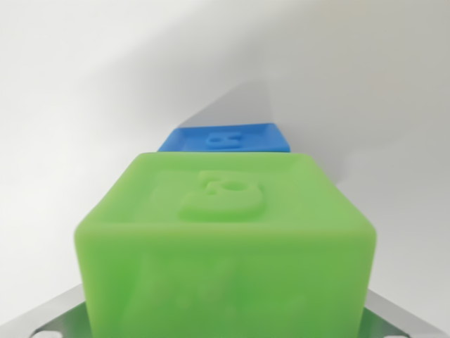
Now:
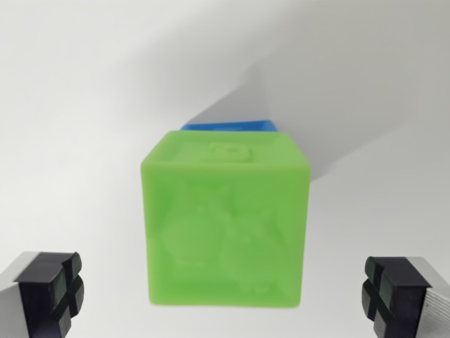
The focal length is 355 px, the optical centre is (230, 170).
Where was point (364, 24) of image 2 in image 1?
[382, 13]
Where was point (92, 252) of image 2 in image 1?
[73, 271]
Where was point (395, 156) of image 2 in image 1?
[415, 164]
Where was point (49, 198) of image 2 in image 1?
[23, 211]
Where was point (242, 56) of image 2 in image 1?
[241, 50]
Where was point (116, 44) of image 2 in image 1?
[96, 35]
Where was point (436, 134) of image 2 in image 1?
out of view
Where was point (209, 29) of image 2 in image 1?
[203, 19]
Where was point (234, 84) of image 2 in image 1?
[232, 82]
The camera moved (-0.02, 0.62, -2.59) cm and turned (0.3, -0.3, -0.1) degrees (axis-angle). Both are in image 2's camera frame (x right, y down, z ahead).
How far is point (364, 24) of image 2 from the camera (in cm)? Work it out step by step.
Match in image 1: (382, 13)
Lens distortion: small
With the camera's turn undone = (382, 13) rotated by (-0.3, 0.3, 0.1) degrees = (384, 15)
Parallax in x = 384 - 364 = 20 px
Pixels from centre = 384 - 230 = 154 px
Depth = (focal length · move right - pixels from centre · move ahead) / parallax = (355 · (-0.02) - 154 · (-2.59)) / 20 = (-7.1 - (-398.86)) / 20 = 391.76 / 20 = 19.6 cm
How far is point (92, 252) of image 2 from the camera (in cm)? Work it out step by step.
Match in image 1: (73, 271)
Lens distortion: small
With the camera's turn undone = (73, 271) rotated by (-0.3, 0.3, 0.1) degrees = (75, 273)
Parallax in y = 273 - 252 = 21 px
Pixels from centre = 273 - 170 = 103 px
Depth = (focal length · move down - pixels from centre · move ahead) / parallax = (355 · 0.62 - 103 · (-2.59)) / 21 = (220.1 - (-266.77)) / 21 = 486.87 / 21 = 23.2 cm
